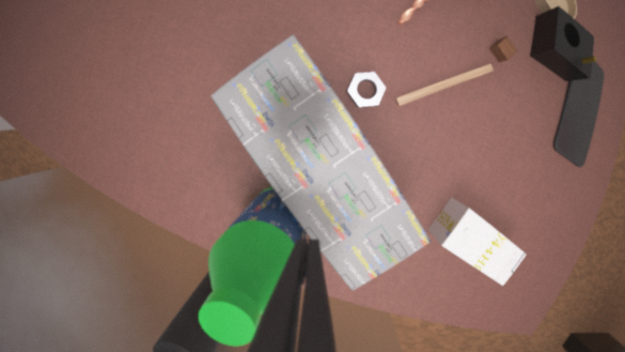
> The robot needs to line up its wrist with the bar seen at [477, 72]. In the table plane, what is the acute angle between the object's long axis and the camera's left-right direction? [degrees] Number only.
23
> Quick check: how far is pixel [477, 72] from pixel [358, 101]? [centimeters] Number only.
14.1
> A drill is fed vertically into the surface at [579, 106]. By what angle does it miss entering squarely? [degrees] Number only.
0
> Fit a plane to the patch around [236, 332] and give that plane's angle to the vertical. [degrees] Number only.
90
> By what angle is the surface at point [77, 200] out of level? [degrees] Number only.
90
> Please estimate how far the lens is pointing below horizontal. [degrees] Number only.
79
